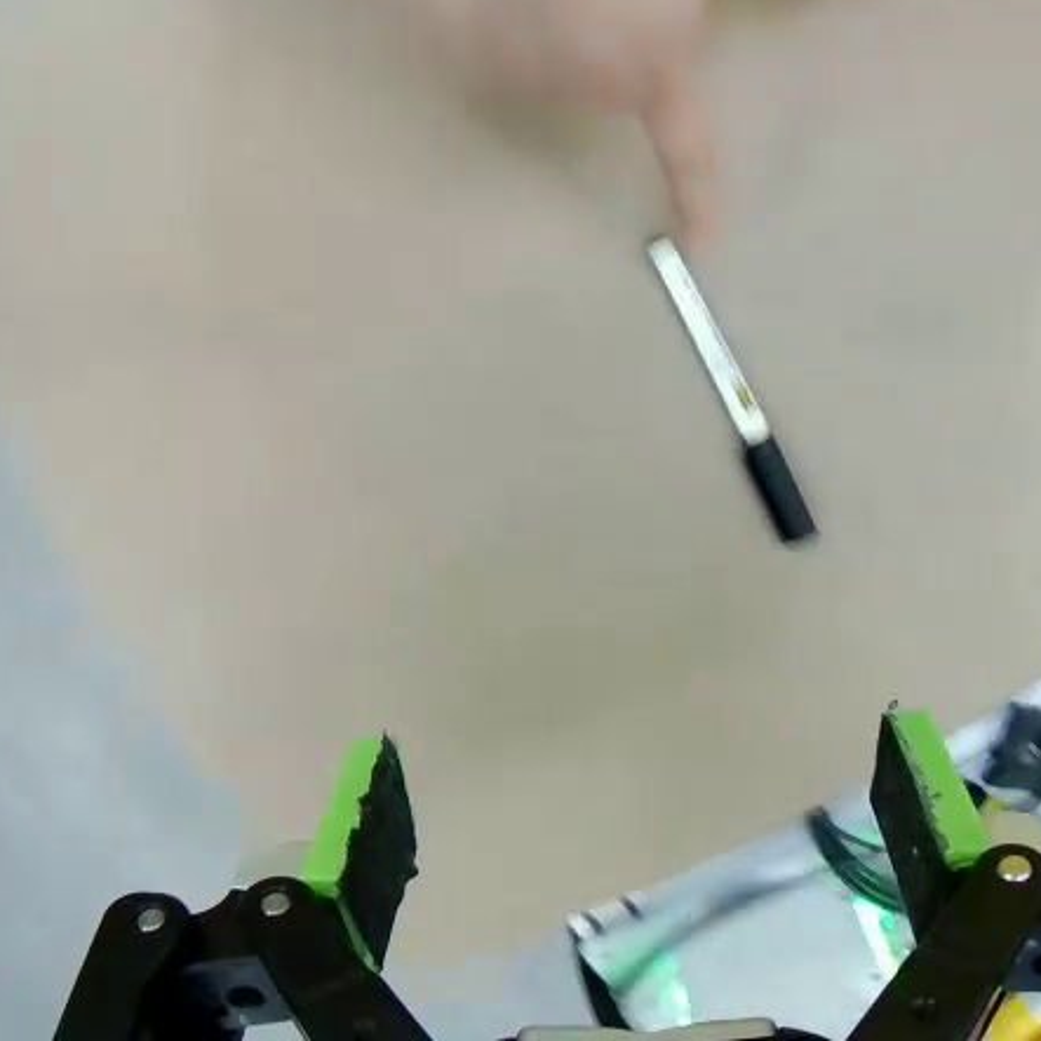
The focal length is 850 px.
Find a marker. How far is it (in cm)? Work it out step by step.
Position in the image: (729, 386)
Edges: (661, 237), (801, 540)
Span in pixels = √((801 - 661)² + (540 - 237)²) = 334 px
Actual span ≈ 13.6 cm
Distance = focal length · actual span / span in pixels = 850 · 13.6 / 334 = 34.6 cm
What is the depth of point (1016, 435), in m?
0.346
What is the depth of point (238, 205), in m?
0.331
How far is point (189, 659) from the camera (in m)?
0.363
